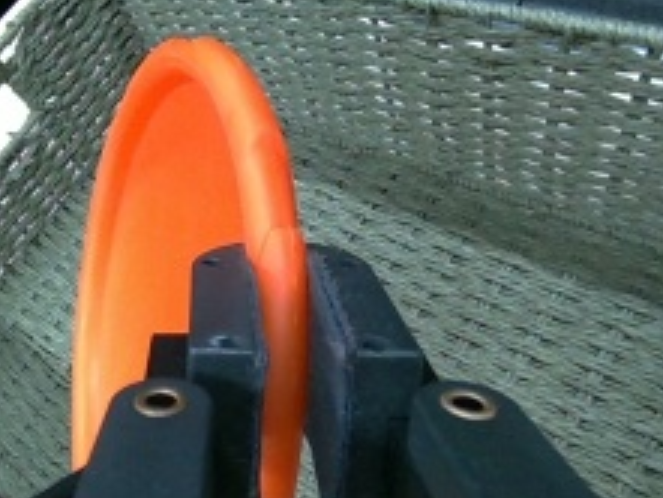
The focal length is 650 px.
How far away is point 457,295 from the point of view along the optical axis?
32.4 centimetres

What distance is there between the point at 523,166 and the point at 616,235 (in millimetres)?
52

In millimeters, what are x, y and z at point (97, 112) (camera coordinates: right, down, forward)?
(-150, -88, 399)

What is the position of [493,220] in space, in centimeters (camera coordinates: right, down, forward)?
(7.6, -1.4, 33.9)

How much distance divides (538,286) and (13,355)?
0.284 meters

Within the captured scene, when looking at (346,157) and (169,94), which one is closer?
(169,94)

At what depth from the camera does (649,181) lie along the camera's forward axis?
11.17 inches

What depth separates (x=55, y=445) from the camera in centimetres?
32.4

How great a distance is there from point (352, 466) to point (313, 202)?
29.4 centimetres

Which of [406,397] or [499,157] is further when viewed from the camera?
[499,157]

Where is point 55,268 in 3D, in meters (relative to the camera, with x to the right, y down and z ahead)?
(-0.171, 0.012, 0.383)

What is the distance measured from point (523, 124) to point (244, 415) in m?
0.245

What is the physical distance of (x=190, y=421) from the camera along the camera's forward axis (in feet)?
0.217

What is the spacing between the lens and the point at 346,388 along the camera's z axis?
76 mm

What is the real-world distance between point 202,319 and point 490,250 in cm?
26.6

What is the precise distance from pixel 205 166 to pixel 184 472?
128 millimetres

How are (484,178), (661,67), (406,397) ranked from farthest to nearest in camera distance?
1. (484,178)
2. (661,67)
3. (406,397)

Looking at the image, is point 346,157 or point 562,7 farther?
point 562,7

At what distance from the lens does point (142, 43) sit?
0.404m

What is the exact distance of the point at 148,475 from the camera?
0.190ft

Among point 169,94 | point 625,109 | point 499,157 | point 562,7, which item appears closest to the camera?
point 169,94

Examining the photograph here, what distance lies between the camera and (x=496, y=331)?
1.021ft

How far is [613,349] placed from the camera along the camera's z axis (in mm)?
298
